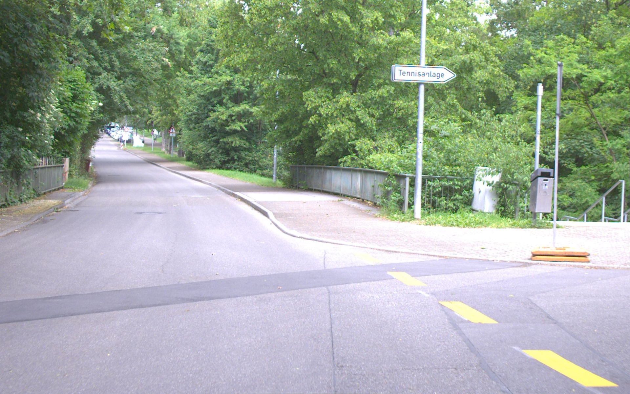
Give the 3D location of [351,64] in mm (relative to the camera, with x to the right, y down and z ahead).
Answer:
(1383, -4533, 39859)

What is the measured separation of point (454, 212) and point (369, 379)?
17395 millimetres

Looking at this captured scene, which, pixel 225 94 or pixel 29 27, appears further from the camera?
pixel 225 94

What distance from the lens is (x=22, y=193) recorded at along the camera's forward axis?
98.5ft

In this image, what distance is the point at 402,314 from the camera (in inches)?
441

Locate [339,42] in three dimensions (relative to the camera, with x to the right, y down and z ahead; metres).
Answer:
(1.00, -5.68, 42.76)

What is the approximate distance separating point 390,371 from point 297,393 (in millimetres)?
1101

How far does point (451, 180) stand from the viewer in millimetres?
26020

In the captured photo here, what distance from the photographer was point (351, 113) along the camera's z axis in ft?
131

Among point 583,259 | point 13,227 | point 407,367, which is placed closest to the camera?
point 407,367

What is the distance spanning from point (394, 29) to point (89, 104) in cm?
1309

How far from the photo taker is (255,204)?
3211 centimetres

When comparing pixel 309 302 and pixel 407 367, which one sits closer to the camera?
pixel 407 367

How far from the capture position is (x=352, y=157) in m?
38.5

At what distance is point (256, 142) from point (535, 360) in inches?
2752

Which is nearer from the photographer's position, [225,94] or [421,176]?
[421,176]

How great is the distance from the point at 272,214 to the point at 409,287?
1406cm

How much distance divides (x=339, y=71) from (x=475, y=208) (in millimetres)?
21840

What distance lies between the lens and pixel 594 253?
55.5 feet

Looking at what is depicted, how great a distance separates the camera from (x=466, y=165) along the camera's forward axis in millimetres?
26225

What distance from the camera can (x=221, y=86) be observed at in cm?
7650

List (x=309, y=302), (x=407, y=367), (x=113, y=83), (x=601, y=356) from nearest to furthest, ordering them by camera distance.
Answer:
(x=407, y=367) → (x=601, y=356) → (x=309, y=302) → (x=113, y=83)

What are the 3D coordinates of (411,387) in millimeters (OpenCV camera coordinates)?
(675, 1324, 7689)
